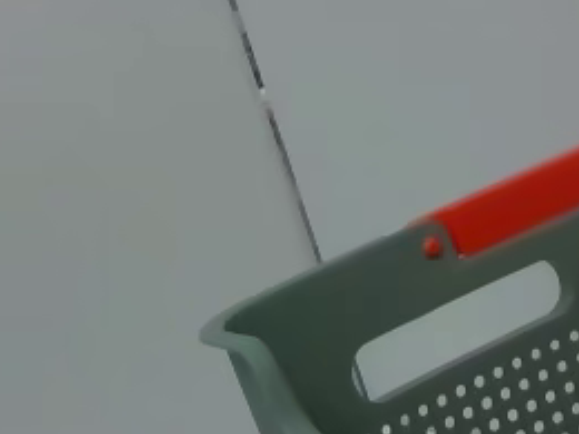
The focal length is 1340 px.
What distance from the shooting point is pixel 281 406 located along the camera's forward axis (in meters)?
0.46

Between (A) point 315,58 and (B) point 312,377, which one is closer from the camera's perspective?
(B) point 312,377

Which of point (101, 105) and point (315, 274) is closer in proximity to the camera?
point (315, 274)

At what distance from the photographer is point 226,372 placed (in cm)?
91.9

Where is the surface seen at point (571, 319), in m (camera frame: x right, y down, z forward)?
(0.125, 0.046, 0.612)

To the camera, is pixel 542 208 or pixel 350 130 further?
pixel 350 130

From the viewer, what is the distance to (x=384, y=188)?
87.0cm

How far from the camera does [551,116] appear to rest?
0.73 m

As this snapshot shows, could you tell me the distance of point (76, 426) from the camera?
34.61 inches

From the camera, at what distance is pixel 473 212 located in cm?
59.5

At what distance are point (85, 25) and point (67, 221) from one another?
0.418 feet

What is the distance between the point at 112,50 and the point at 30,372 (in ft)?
0.71

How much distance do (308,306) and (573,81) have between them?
23.1cm

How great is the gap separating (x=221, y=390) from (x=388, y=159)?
0.20 metres

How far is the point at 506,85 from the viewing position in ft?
2.46

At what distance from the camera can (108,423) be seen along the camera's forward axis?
0.89 meters

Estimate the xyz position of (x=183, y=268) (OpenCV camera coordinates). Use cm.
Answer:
(-7.1, 3.4, 90.6)

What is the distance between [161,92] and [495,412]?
0.39 metres

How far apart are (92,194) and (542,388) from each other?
0.38 meters

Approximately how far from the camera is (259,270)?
0.93 meters

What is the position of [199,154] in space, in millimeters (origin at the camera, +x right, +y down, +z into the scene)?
(-61, -42, 908)
